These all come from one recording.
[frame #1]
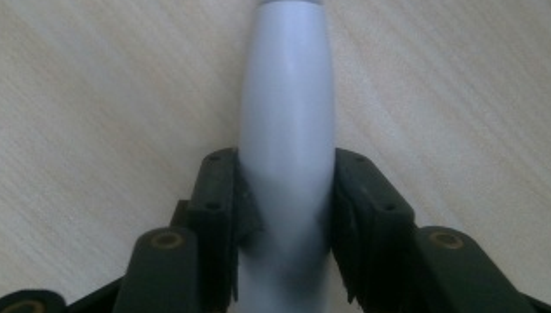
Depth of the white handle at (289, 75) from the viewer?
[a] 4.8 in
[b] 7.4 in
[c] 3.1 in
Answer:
c
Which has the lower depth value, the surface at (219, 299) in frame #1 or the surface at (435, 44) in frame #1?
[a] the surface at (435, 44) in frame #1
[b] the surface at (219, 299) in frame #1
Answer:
b
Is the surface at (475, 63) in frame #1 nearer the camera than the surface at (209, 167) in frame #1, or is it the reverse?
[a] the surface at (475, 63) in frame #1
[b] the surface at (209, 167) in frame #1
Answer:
b
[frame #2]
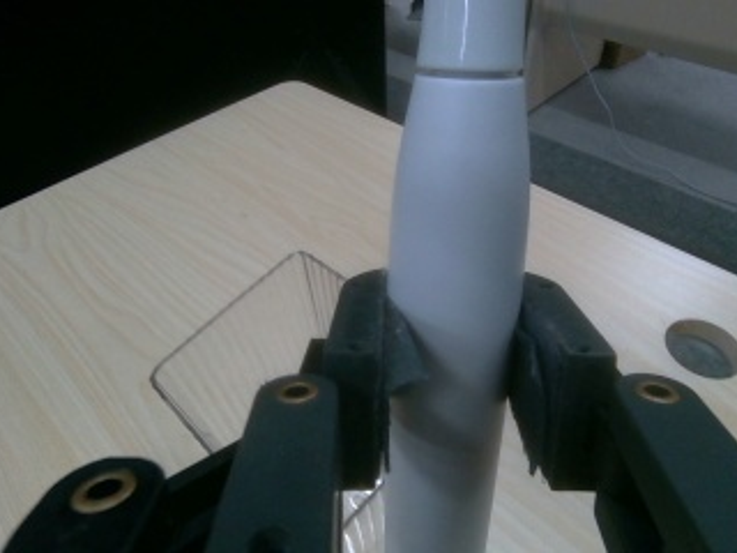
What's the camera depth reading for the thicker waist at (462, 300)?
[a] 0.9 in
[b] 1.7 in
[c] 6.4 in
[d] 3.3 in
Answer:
d
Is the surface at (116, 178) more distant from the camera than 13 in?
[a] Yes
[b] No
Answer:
a
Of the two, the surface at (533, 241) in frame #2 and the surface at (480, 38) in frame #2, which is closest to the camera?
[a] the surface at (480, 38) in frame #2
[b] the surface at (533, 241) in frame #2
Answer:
a
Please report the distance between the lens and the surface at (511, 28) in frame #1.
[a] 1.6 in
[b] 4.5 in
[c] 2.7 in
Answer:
b
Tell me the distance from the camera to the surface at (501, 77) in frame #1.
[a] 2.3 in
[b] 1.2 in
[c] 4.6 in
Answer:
c
